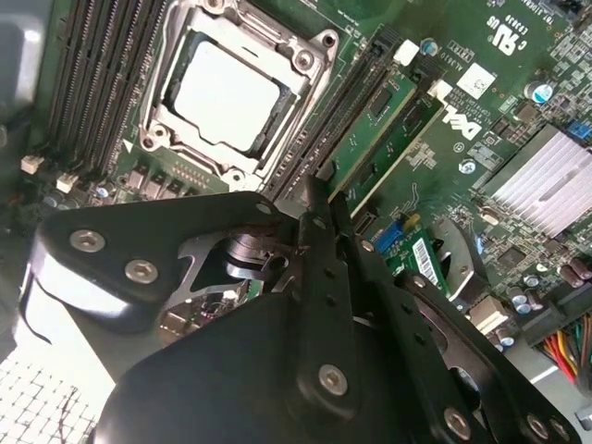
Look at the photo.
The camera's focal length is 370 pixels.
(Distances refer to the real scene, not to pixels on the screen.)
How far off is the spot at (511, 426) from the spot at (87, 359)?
9.1 cm
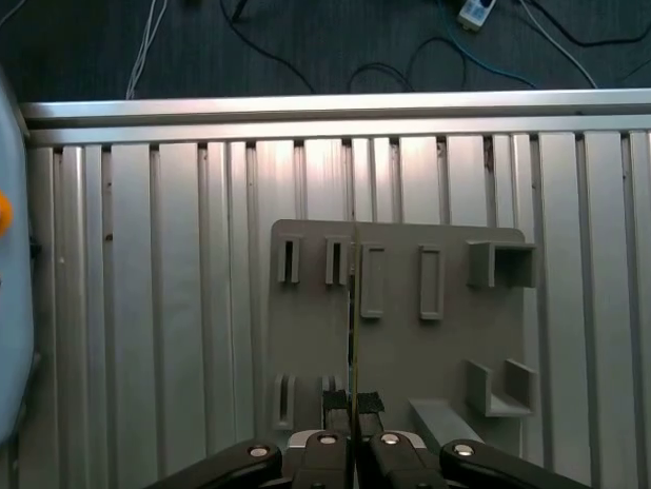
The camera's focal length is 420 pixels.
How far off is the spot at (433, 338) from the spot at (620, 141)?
23.8 cm
